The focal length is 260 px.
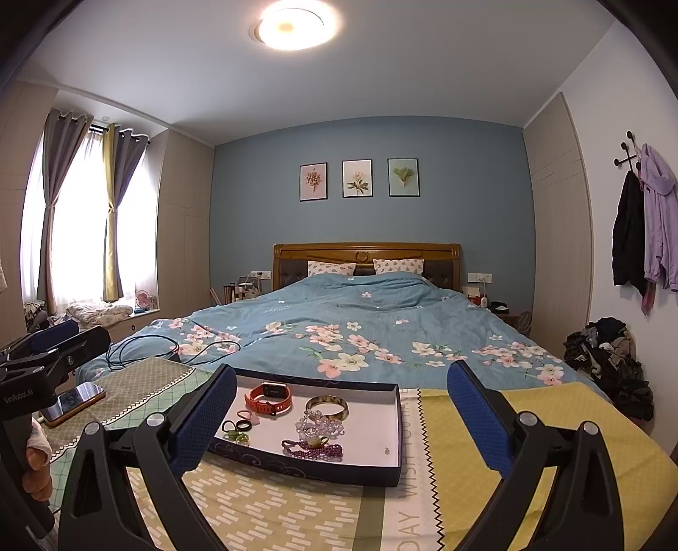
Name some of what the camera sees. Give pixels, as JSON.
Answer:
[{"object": "ceiling lamp", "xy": [293, 25]}]

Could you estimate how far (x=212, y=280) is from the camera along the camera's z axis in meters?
2.885

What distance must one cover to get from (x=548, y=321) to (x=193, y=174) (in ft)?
12.981

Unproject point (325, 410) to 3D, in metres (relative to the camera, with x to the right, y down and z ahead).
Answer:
(-0.023, 0.173, 0.359)

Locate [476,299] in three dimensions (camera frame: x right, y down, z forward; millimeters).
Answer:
(1262, 58, 2186)

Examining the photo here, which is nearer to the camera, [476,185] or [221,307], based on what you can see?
[221,307]

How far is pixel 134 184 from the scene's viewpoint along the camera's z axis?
1915 millimetres

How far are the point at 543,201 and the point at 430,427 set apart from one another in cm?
256.1

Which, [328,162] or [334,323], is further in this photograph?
[328,162]

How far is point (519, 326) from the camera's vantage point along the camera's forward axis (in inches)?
84.30

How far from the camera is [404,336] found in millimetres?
1020

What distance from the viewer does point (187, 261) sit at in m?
2.499

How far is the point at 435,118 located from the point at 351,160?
1.033 m

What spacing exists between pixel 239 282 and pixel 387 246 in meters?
1.644

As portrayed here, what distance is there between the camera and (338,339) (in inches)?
34.58

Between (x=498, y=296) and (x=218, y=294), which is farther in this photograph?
(x=218, y=294)

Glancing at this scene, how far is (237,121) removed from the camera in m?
2.142

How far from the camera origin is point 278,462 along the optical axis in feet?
0.728
